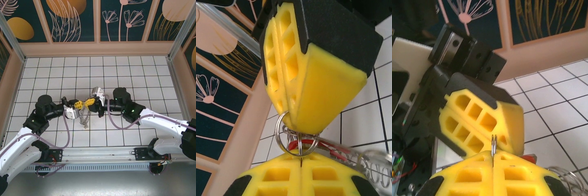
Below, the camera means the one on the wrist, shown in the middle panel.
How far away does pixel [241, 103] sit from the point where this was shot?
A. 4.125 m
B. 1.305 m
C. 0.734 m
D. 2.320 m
C.

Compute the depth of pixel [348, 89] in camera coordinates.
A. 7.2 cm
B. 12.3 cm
A.

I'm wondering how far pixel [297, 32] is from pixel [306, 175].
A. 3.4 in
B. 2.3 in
B.

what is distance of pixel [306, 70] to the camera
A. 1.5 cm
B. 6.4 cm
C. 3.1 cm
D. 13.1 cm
B.

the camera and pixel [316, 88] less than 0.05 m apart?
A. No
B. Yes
A.

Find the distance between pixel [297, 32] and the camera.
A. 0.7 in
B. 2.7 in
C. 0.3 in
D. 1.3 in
B.

